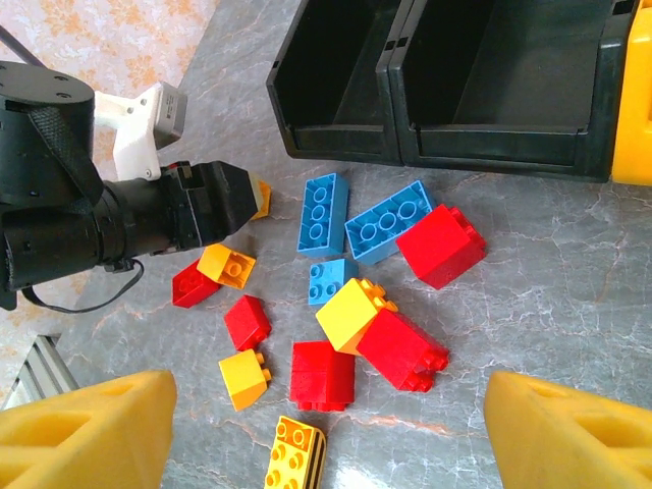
**Question:** How much farther from the viewer is the lego seen at 263,198 than the spot at 124,426? A rough figure will do. Write numbers in words.
**Answer:** twenty-eight centimetres

**Question:** camera to the spot at 256,470 distance pls
A rough figure will do. Write numbers in words.
**Answer:** thirty centimetres

**Question:** How much deeper does the spot at 558,20 sit in the image than the spot at 572,448? A rough figure will do. Write numbers in words.
**Answer:** twenty-one centimetres

**Question:** How far away does the spot at 427,254 sit from the point where this was shot? A rough figure will do. Write numbers in words.
**Answer:** twenty-four centimetres

**Question:** I need to know if the spot at 132,134 is closer than 10 centimetres to the camera.
**Answer:** no

**Question:** Estimate how far from the lens the spot at 584,356 is. A rough figure will do. Write numbers in words.
**Answer:** twenty centimetres

